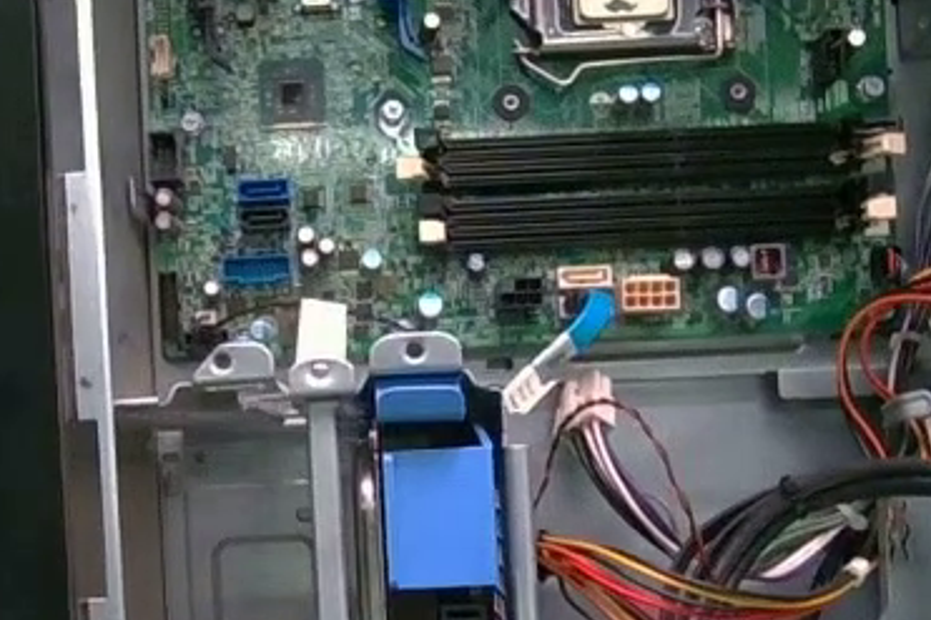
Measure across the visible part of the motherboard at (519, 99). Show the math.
Physical size ~ 24.3 cm
Endpoints: (145, 103), (888, 97)
Apparent size = sqrt((888 - 145)**2 + (103 - 97)**2) = 743 px
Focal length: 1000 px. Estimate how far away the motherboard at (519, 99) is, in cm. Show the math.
Distance from the camera = focal length * physical size / apparent size = 1000 * 24.3 / 743 = 32.7 cm
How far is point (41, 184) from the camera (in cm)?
17.0
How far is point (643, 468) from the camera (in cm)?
33.6
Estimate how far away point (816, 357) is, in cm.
33.2
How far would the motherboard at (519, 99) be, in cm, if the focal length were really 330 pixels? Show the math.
Distance from the camera = focal length * physical size / apparent size = 330 * 24.3 / 743 = 10.8 cm
